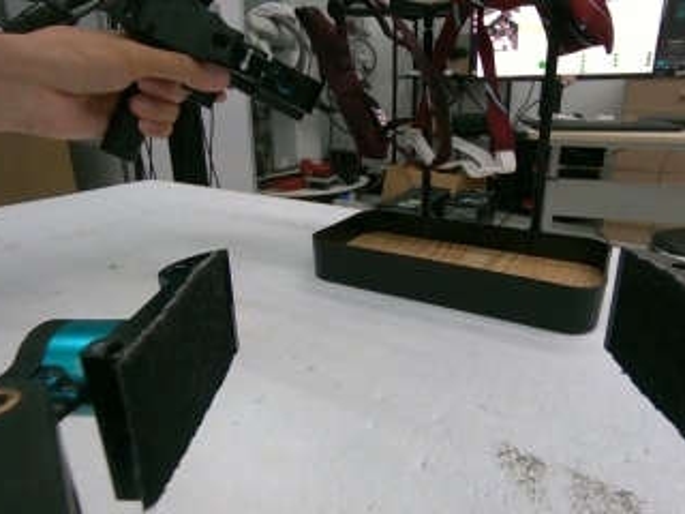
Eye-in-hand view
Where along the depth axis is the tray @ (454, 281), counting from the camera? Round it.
That's 11 in.
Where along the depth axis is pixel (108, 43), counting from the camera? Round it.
That's 12 in.
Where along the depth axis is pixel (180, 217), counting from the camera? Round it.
That's 20 in.
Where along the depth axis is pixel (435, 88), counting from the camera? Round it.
That's 13 in.
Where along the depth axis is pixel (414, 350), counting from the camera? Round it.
That's 10 in.
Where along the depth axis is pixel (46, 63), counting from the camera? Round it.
That's 11 in.
